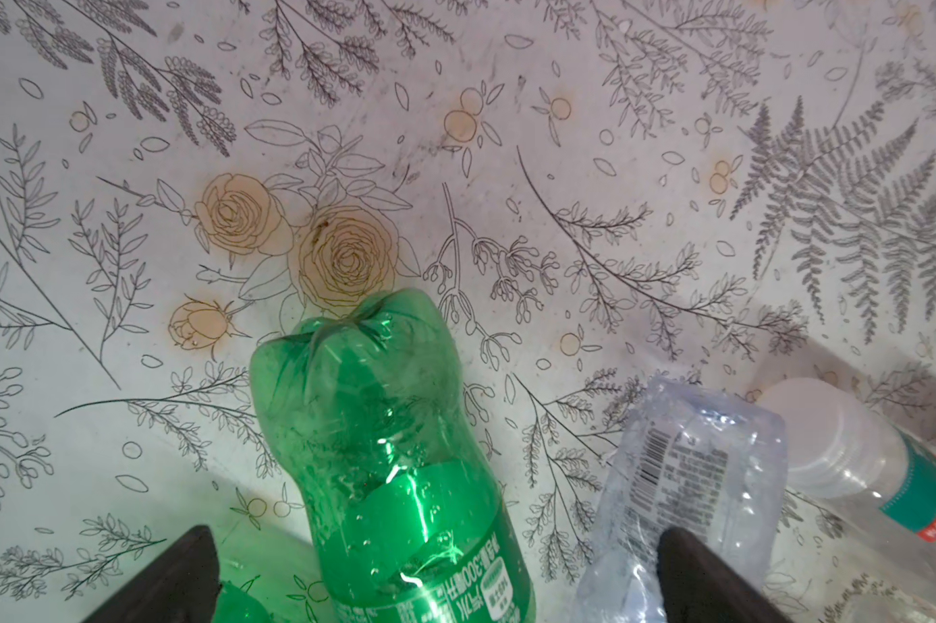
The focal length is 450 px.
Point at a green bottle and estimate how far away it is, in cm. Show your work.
Pixel: (358, 383)
Edge pixels: (311, 528), (489, 470)
Apparent span = sqrt((489 - 311)**2 + (528 - 470)**2) = 187 px
Physical span ~ 5.4 cm
Depth = focal length * physical span / apparent span = 450 * 5.4 / 187 = 13.0 cm
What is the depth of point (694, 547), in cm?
8.5
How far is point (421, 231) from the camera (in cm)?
17.4
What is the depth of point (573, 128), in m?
0.183
